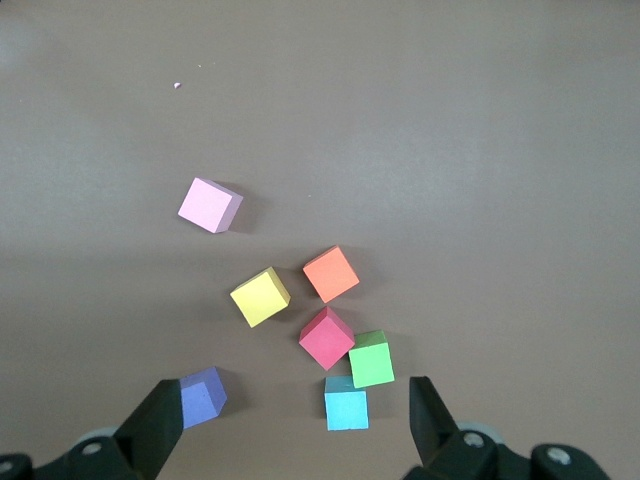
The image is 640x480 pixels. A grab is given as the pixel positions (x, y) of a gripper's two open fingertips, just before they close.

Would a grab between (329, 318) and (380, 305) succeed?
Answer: No

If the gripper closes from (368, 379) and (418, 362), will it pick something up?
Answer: No

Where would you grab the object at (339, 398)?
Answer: [[343, 364], [394, 350]]

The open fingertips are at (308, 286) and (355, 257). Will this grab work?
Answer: Yes

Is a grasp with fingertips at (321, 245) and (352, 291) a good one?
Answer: Yes

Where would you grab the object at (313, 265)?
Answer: [[309, 285], [354, 257]]

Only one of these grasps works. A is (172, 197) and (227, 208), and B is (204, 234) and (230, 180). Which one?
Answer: B

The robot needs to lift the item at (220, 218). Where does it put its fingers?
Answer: [[210, 175], [215, 235]]

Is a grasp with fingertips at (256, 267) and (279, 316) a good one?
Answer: Yes

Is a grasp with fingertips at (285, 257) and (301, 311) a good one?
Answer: No

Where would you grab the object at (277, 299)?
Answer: [[246, 276], [275, 316]]

